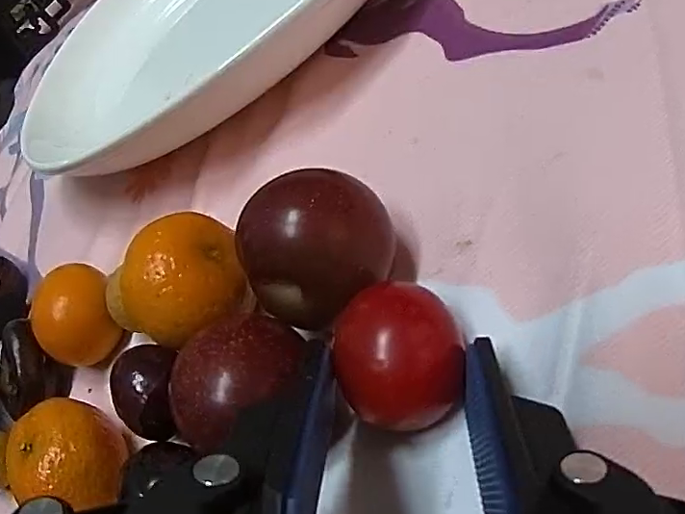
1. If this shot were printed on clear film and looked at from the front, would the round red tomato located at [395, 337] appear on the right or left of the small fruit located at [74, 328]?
right
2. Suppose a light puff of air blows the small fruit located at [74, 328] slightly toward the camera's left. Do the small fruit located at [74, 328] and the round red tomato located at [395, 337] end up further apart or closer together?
further apart
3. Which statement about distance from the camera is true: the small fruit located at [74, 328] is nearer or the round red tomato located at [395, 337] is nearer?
the round red tomato is nearer
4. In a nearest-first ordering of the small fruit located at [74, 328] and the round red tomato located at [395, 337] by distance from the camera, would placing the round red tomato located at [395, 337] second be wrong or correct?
wrong
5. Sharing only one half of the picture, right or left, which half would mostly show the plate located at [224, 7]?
left
